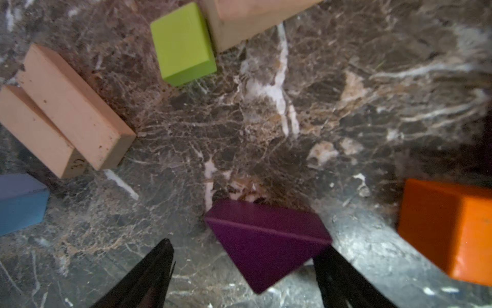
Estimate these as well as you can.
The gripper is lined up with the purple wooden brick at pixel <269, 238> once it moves 1.2 cm to the right and 2.2 cm up.
